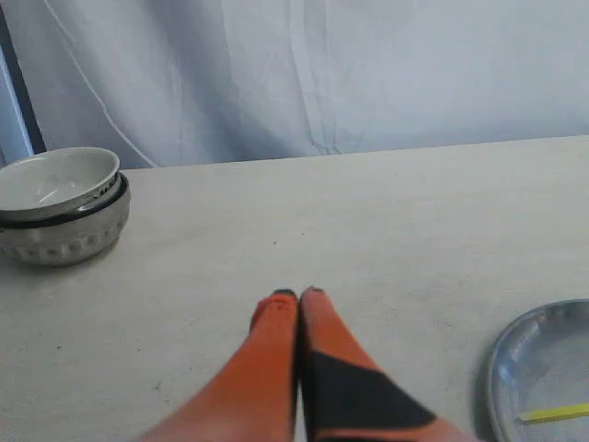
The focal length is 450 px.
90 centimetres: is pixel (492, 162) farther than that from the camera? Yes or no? no
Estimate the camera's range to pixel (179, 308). 40.2 centimetres
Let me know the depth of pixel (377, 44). 68.5 centimetres
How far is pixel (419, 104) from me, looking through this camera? 73.2 centimetres
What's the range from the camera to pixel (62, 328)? 38.8 centimetres
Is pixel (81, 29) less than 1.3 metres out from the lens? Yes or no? yes
